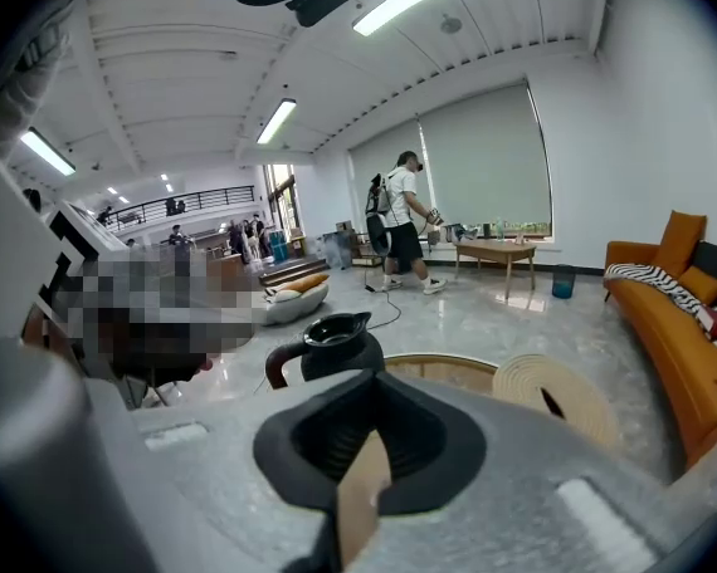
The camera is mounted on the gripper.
Using depth, how far is the point at <424, 197> from the point at <455, 215>?

0.62 metres.

how far away is the point at <371, 121> from the camera in this shot

2.70 metres.

Seen from the camera, which is farther off, the point at <549, 308> or the point at <484, 196>?

The point at <484, 196>.

What's the spatial distance between the point at <371, 151> and the point at <339, 245>?

2.02 metres.

Can you tell me whether the point at <455, 215> or the point at <371, 151> is closer to the camera?

The point at <455, 215>.

From where this photo was taken, how far away is the point at <424, 197>?

2.90 metres.

